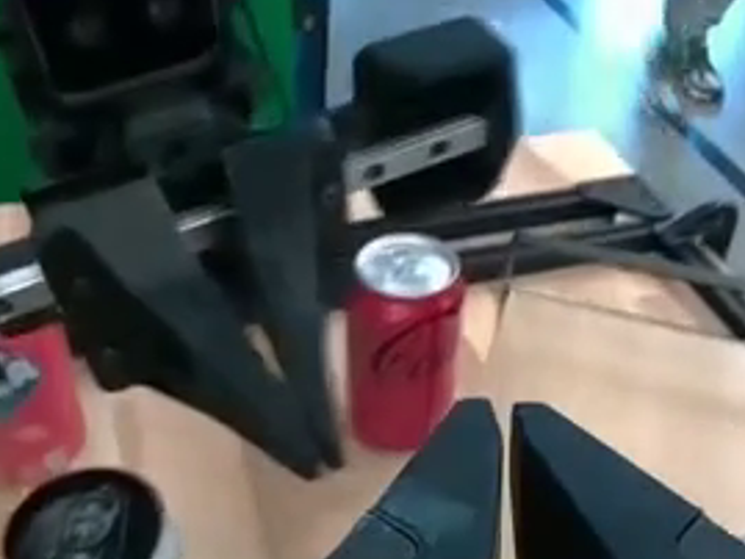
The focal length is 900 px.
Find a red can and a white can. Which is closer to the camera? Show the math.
Red can: at (405, 300), depth ~ 46.5 cm
White can: at (92, 541), depth ~ 30.3 cm
Comparison: 30.3 < 46.5
Answer: white can
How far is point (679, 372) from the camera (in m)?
0.397
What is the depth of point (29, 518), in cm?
30.8
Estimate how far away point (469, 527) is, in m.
0.073
